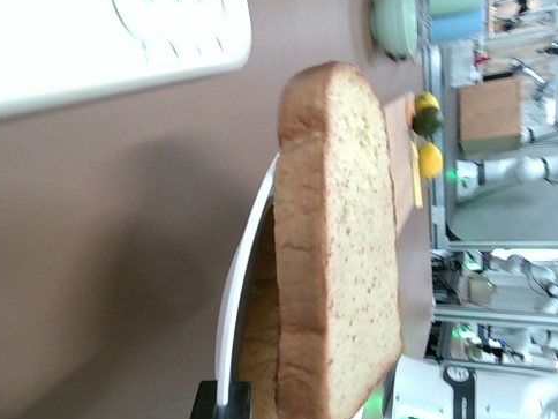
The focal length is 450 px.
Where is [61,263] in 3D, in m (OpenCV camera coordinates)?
(-0.096, 0.024, 0.190)

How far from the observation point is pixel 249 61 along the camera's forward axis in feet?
1.173

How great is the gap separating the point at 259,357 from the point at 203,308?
0.114 metres

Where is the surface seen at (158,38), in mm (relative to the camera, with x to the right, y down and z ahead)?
(-68, -96, 254)

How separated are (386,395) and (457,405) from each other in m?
0.121

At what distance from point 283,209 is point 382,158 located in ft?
0.251

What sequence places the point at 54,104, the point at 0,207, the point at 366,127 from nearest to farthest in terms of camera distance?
the point at 0,207 < the point at 54,104 < the point at 366,127

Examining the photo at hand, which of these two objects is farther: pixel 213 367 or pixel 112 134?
pixel 213 367

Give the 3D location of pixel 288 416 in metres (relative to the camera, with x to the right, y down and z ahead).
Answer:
(0.004, 0.079, 0.165)

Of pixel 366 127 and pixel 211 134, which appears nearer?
pixel 366 127

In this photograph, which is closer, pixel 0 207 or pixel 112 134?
pixel 0 207

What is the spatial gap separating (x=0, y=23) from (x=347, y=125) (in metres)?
0.143

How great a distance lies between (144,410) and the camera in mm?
231

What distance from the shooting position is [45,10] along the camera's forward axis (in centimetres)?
18.9

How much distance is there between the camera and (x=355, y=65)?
2.141 feet

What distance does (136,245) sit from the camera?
23.4 cm

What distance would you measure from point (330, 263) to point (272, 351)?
45mm

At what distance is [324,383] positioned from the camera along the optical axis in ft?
0.542

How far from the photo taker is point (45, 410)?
178 millimetres

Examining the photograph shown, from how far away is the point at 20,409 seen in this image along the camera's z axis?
0.167m

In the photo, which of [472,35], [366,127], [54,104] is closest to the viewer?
[54,104]

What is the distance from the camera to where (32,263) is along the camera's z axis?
177 mm

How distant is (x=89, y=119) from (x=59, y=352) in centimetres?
10.8
